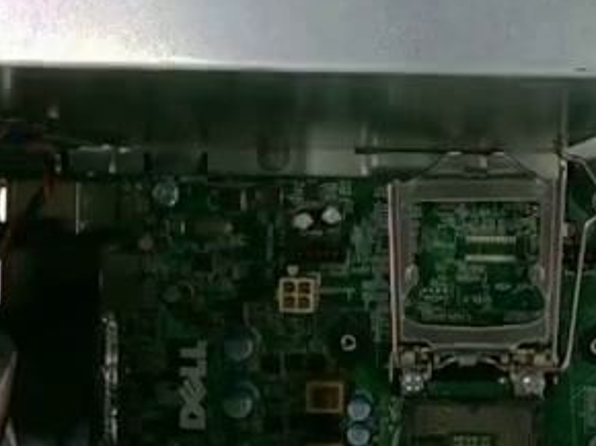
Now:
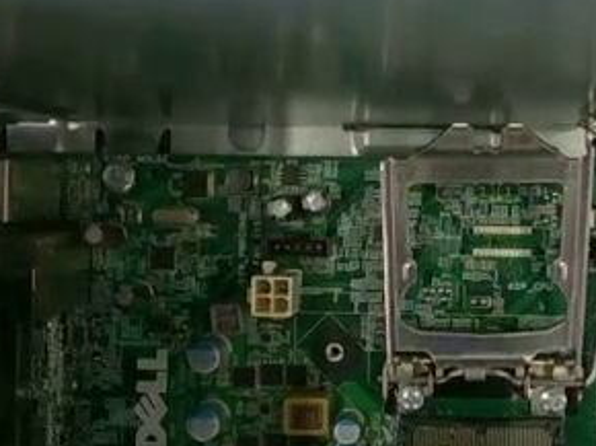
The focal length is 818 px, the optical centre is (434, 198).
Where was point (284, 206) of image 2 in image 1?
[306, 219]
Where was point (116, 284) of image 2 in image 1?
[162, 285]
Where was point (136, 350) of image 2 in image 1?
[179, 341]
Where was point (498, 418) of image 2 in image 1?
[486, 398]
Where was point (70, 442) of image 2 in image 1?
[124, 419]
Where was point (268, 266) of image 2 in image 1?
[292, 269]
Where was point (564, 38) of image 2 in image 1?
[525, 106]
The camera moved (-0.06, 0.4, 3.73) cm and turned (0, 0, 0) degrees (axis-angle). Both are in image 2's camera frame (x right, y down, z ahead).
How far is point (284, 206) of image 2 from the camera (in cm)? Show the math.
Match in image 1: (306, 219)
Lens distortion: small
Corrected for the turn = (306, 219) rotated by (0, 0, 0) degrees = (306, 219)
Shift in x = 306 - 284 = 22 px
Pixels from centre = 306 - 434 = -128 px
Depth = (focal length × move right - pixels from centre × move ahead) / shift = (818 × (-0.06) - (-128) × 3.73) / 22 = (-49.08 - (-477.44)) / 22 = 428.36 / 22 = 19.5 cm
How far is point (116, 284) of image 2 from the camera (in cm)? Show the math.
Match in image 1: (162, 285)
Lens distortion: small
Corrected for the turn = (162, 285) rotated by (0, 0, 0) degrees = (162, 285)
Shift in x = 162 - 116 = 46 px
Pixels from centre = 162 - 434 = -272 px
Depth = (focal length × move right - pixels from centre × move ahead) / shift = (818 × (-0.06) - (-272) × 3.73) / 46 = (-49.08 - (-1014.56)) / 46 = 965.48 / 46 = 21.0 cm
